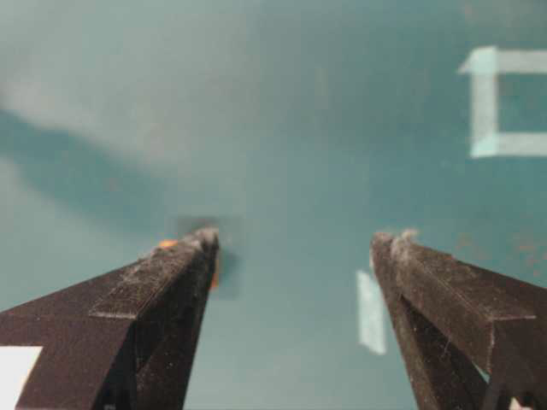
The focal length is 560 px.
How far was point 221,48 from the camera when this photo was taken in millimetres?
308

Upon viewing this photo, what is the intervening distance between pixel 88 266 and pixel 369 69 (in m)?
0.189

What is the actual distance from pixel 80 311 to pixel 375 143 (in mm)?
226

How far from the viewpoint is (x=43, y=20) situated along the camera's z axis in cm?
32.4

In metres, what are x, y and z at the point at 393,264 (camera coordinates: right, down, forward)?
(0.031, 0.013, 0.139)

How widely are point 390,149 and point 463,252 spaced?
2.58 inches

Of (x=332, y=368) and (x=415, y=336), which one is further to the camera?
(x=332, y=368)

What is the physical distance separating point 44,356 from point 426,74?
26.0cm

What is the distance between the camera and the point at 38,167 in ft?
1.050

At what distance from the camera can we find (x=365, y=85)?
0.974 feet

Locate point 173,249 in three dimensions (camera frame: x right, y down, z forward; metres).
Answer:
(-0.023, 0.009, 0.135)

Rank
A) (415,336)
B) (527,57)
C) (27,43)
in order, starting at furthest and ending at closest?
(27,43)
(527,57)
(415,336)

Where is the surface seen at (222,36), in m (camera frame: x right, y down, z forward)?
(-0.026, -0.098, 0.308)

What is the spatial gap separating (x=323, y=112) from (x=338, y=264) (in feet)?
0.269

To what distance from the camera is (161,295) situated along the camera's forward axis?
0.356 ft

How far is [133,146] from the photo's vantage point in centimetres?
31.3

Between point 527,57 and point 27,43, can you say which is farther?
point 27,43

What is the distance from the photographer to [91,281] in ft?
0.361

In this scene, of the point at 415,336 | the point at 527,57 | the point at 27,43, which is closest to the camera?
the point at 415,336

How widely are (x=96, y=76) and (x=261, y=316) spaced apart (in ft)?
0.542

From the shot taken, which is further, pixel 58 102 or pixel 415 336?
pixel 58 102

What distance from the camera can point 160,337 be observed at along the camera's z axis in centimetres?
11.1

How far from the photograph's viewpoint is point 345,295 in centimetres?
29.3
